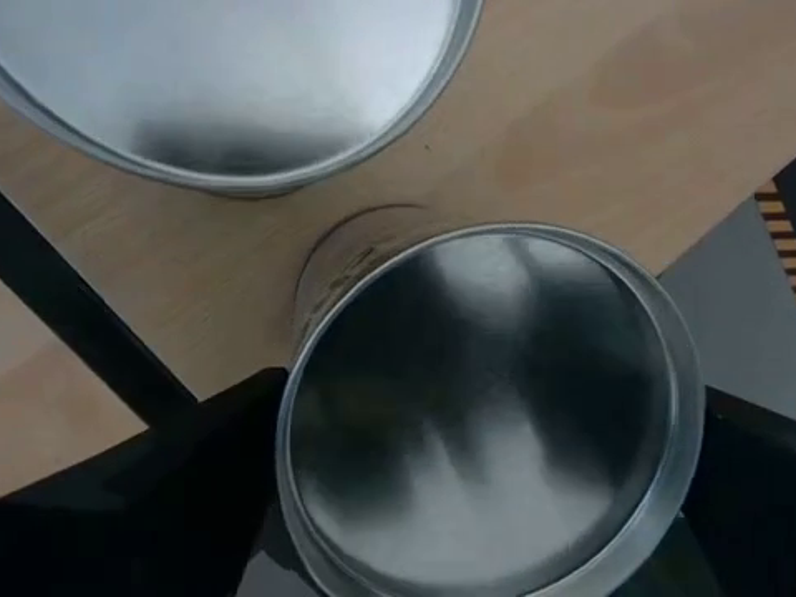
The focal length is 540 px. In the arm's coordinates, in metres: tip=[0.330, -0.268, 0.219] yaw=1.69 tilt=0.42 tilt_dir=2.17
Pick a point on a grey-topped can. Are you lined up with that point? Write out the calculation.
Grey-topped can: pixel (490, 398)
Where the gripper would land: (476, 397)
Error right in the image ≈ -0.002 m
Error up in the image ≈ 0.003 m
Image right, in the arm's axes = (cos(yaw), sin(yaw)) = (cos(1.69), sin(1.69)) = (-0.119, 0.993)
Image up, in the arm's axes = (-sin(yaw), cos(yaw)) = (-0.993, -0.119)
Move = error right * image right + error up * image up = -0.002 * (-0.119, 0.993) + 0.003 * (-0.993, -0.119) = (-0.003, -0.002) m
Goal = tip + move = (0.330, -0.268) + (-0.003, -0.002) = (0.327, -0.270) m
Length of the move = sqrt((-0.003)^2 + (-0.002)^2) = 0.004 m
Lined up (within 0.02 m)? 0.004 < 0.02, so yes
